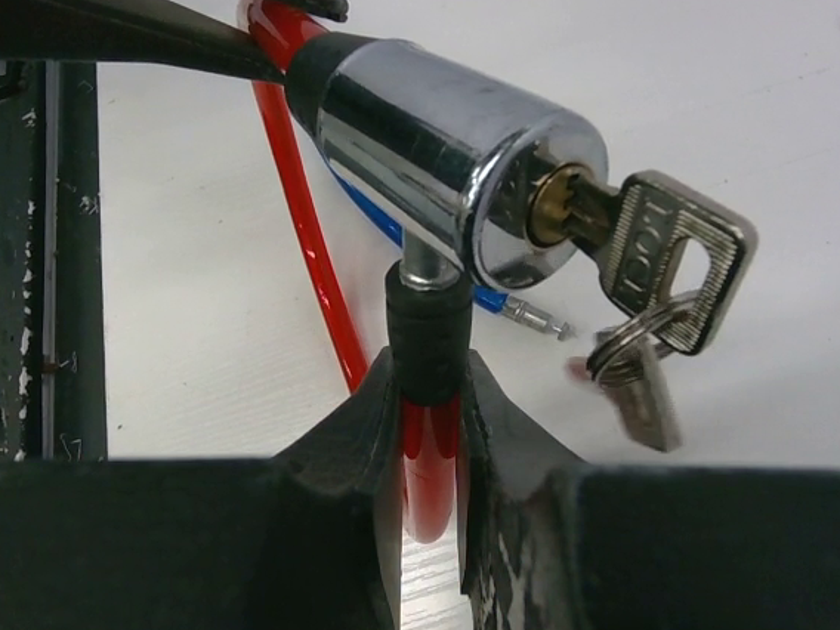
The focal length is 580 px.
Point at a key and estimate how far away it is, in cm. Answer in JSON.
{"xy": [632, 229], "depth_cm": 7.6}
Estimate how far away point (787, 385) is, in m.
0.253
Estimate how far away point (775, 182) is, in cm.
29.2
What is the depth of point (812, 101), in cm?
30.8
